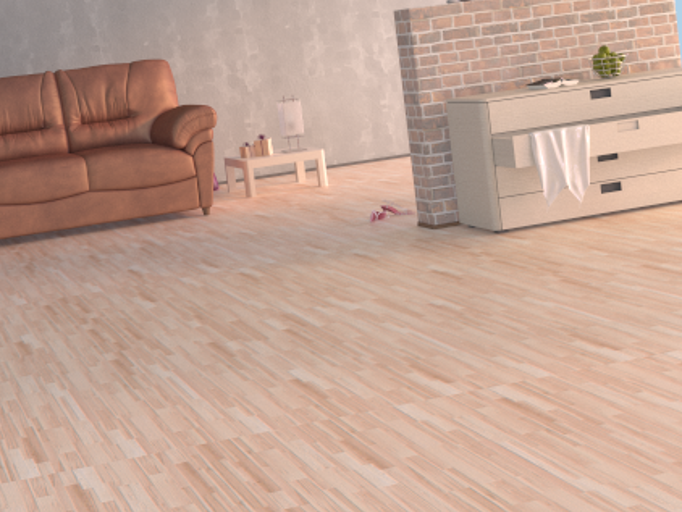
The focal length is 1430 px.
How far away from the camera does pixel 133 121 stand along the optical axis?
8913 mm

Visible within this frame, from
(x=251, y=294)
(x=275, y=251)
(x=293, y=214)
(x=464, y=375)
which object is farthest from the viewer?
(x=293, y=214)

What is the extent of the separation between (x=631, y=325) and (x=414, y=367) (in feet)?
2.33

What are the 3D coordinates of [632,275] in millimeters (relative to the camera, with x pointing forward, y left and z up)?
(5218, -1036, -63)

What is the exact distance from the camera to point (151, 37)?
9.99 m

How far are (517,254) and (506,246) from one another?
24 cm

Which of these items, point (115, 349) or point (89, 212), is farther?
point (89, 212)

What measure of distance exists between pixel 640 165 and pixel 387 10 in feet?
13.9

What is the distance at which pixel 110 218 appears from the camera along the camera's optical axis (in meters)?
8.30

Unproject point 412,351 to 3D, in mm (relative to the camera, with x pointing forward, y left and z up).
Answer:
(4427, -216, -286)

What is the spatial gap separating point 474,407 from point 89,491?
3.29 ft

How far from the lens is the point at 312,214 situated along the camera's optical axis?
799cm

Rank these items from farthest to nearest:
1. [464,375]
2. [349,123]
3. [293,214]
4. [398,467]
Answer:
[349,123], [293,214], [464,375], [398,467]

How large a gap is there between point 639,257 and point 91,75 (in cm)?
449

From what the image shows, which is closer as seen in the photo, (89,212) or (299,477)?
(299,477)

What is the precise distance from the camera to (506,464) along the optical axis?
3251 millimetres

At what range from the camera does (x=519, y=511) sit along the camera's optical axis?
295cm

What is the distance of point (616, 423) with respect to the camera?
3.46m

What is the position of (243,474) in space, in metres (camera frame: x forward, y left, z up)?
(3.39, 0.23, -0.50)

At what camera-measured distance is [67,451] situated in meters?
3.74

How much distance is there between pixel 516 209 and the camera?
651 centimetres

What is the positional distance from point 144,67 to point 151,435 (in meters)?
5.56

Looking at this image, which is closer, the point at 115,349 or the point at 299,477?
the point at 299,477
